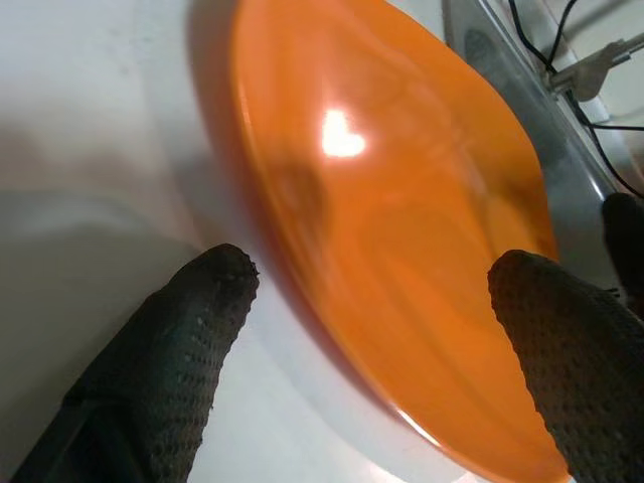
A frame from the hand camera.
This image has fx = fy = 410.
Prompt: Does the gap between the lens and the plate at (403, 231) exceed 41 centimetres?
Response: No.

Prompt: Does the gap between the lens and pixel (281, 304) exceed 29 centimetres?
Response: No.

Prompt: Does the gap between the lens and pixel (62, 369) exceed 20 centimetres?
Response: No.

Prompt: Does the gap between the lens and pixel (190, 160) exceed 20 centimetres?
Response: No.

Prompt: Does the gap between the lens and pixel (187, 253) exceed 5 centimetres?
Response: Yes.

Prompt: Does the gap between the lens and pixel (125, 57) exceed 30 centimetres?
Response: No.

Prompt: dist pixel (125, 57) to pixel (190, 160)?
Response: 3.4 centimetres.

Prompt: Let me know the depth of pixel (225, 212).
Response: 12.1 centimetres.

